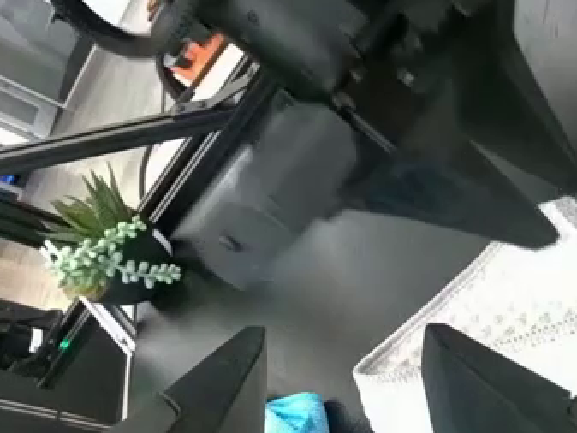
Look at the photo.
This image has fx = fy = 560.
Depth comparison between the point at [327, 175] and the point at [218, 303]: which is farther?
A. the point at [327, 175] B. the point at [218, 303]
Answer:
B
Estimate the distance that separates the point at [339, 19] and the point at [117, 142].
A. 40 centimeters B. 60 centimeters
Answer:
A
Please determine how far apart the point at [327, 175] and the point at [543, 183] are.
A. 14 centimeters B. 10 centimeters
Answer:
A
